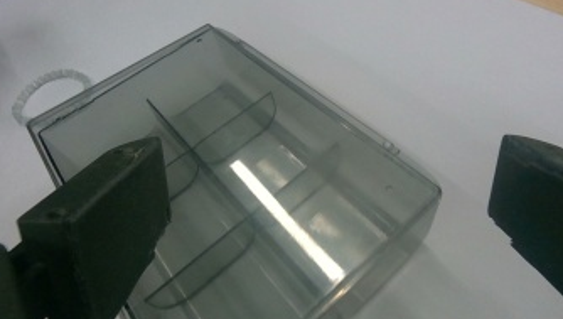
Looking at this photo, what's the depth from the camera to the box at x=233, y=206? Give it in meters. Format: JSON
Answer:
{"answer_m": 0.21}
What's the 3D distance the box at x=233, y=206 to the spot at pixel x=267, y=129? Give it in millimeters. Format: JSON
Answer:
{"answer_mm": 59}
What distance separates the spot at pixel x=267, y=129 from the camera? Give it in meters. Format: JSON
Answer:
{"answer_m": 0.24}
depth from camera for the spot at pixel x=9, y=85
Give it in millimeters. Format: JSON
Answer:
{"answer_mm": 329}
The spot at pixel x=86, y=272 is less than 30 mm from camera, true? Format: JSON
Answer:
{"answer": false}
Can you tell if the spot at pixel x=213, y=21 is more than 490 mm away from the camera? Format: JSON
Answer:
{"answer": false}
